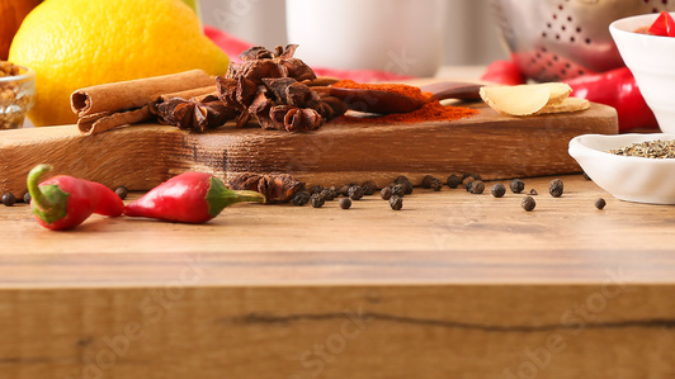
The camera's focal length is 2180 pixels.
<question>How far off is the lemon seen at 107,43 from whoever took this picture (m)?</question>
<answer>0.95</answer>
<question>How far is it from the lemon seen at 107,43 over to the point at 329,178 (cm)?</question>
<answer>12</answer>
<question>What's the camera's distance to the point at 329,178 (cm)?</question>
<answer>90</answer>
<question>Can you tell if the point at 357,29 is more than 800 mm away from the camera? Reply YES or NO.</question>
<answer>YES</answer>
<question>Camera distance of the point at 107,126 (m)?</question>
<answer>0.90</answer>
